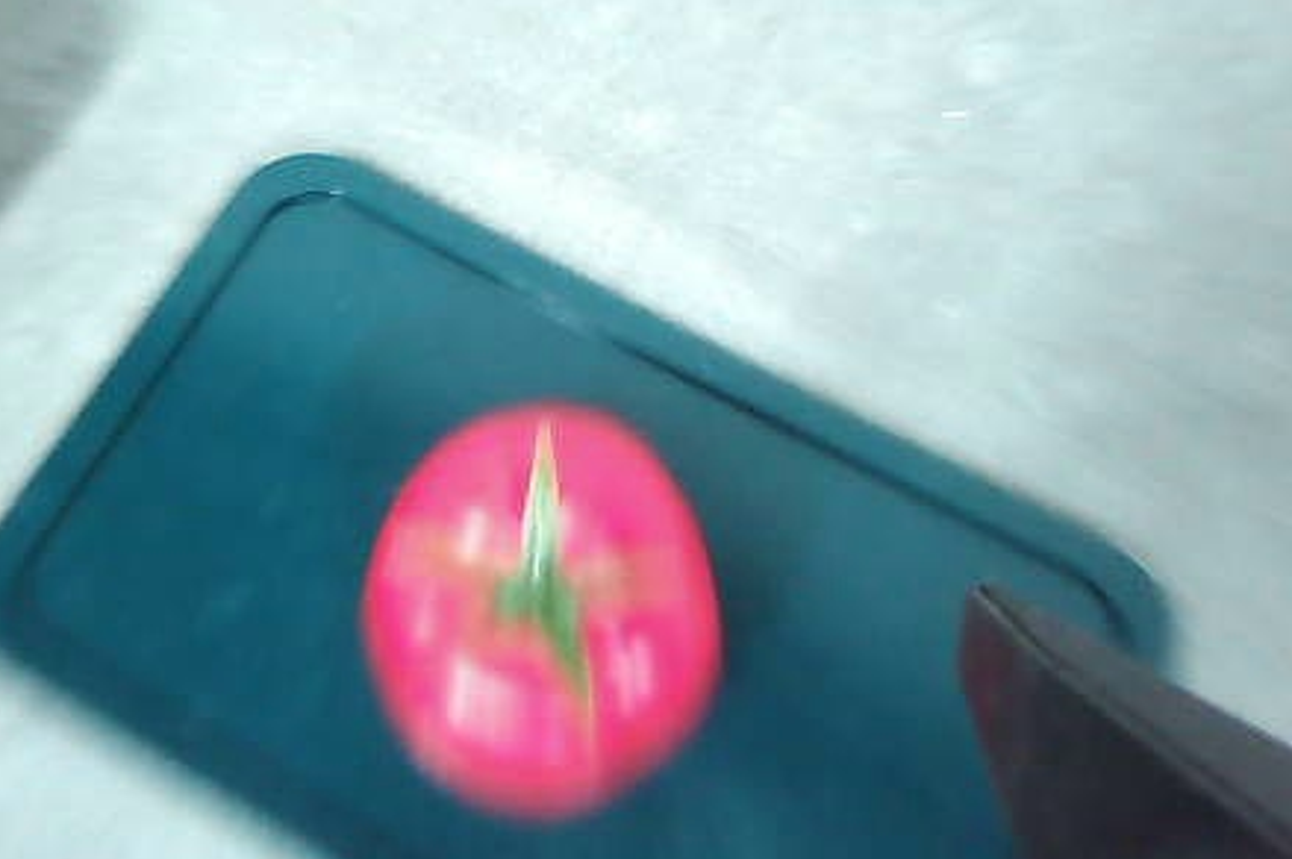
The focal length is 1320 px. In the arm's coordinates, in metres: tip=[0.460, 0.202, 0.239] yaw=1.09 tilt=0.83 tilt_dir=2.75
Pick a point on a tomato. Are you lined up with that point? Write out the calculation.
Tomato: at (542, 610)
Spot straight below the gripper: (553, 834)
Gap right in the picture ≈ 0.001 m
Gap up in the picture ≈ 0.035 m
Picture right, in the arm's axes = (cos(yaw), sin(yaw)) = (cos(1.09), sin(1.09)) = (0.462, 0.887)
Picture up, in the arm's axes = (-sin(yaw), cos(yaw)) = (-0.887, 0.462)
Move = gap right × picture right + gap up × picture up = 0.001 × (0.462, 0.887) + 0.035 × (-0.887, 0.462) = (-0.031, 0.017) m
Target = tip + move = (0.460, 0.202) + (-0.031, 0.017) = (0.429, 0.219) m
Length of the move = √((-0.031)² + 0.017²) = 0.035 m
Lined up (within 0.02 m)? 0.035 ≥ 0.02, so no
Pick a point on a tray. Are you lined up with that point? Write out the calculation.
Tray: at (245, 498)
Spot straight below the gripper: (553, 834)
Gap right in the picture ≈ -0.077 m
Gap up in the picture ≈ 0.079 m
Picture right, in the arm's axes = (cos(yaw), sin(yaw)) = (cos(1.09), sin(1.09)) = (0.462, 0.887)
Picture up, in the arm's axes = (-sin(yaw), cos(yaw)) = (-0.887, 0.462)
Move = gap right × picture right + gap up × picture up = -0.077 × (0.462, 0.887) + 0.079 × (-0.887, 0.462) = (-0.106, -0.032) m
Target = tip + move = (0.460, 0.202) + (-0.106, -0.032) = (0.354, 0.170) m
Length of the move = √((-0.106)² + (-0.032)²) = 0.111 m
Lined up (within 0.02 m)? 0.111 ≥ 0.02, so no
